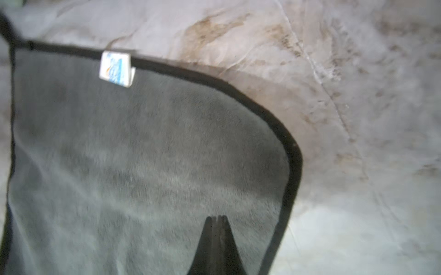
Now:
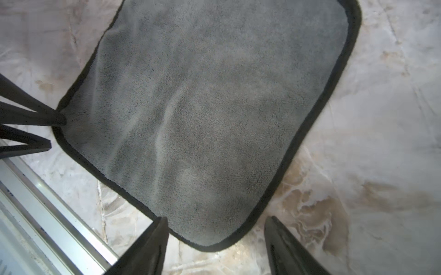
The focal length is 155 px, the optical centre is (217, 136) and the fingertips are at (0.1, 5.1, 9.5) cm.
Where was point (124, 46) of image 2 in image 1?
[39, 195]
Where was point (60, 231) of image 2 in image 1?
out of view
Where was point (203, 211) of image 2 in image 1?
out of view
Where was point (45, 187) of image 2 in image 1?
out of view
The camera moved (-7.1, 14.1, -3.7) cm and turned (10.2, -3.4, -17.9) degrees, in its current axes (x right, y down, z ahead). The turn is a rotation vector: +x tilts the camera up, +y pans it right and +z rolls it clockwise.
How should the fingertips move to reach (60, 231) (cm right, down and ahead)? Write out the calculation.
In image 1: out of view, so can't triangulate
Estimated depth ≈ 19.5 cm
Right of the camera ≈ -19.8 cm
Down from the camera ≈ 11.2 cm
From the fingertips = (right, down, depth) − fingertips = (-19.8, 11.2, 19.5) − (0.1, 5.1, 9.5) = (-19.9, 6.1, 10.0) cm
Between the fingers? no
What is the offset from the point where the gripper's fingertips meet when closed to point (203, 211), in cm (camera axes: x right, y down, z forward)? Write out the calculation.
In image 1: out of view, so can't triangulate
Estimated depth ≈ 16.0 cm
Right of the camera ≈ -1.4 cm
Down from the camera ≈ 7.3 cm
From the fingertips = (right, down, depth) − fingertips = (-1.4, 7.3, 16.0) − (0.1, 5.1, 9.5) = (-1.5, 2.2, 6.5) cm
Between the fingers? no
